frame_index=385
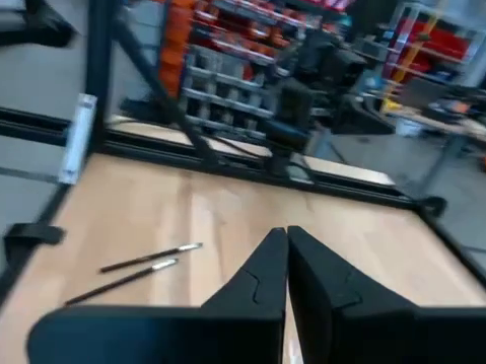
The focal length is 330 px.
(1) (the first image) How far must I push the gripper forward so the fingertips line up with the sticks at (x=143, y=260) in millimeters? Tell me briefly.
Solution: Looks like 269 millimeters.
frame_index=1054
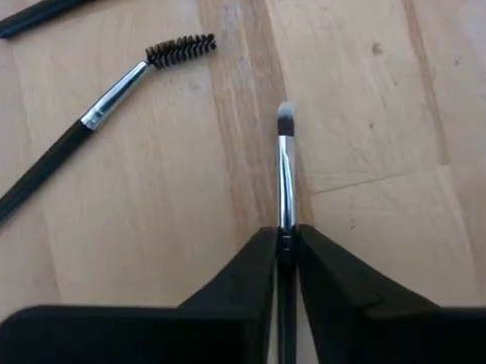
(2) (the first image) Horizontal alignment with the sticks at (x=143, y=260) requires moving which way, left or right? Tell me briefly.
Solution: Easy: left.
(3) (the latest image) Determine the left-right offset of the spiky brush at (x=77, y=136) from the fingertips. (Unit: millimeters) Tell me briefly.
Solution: 70 millimeters to the left, approximately.
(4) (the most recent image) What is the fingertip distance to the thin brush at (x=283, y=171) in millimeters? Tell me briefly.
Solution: The thin brush at (x=283, y=171) is 22 millimeters away.
